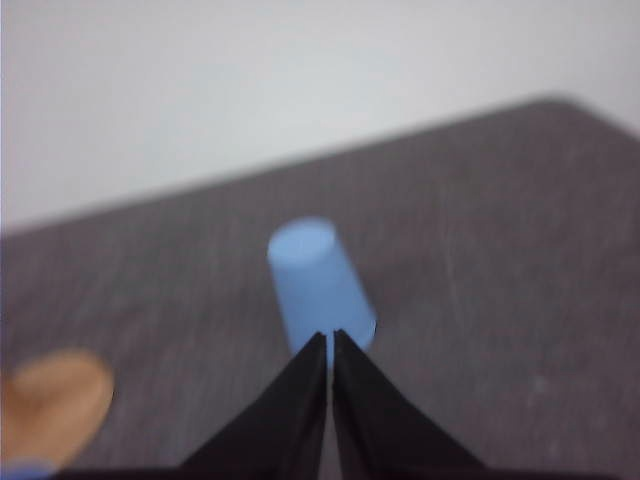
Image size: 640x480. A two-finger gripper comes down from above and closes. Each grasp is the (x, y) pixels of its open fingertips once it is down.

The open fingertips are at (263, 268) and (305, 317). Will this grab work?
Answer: Yes

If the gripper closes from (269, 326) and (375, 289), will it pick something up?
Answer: No

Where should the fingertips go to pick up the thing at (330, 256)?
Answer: [[264, 293], [360, 261]]

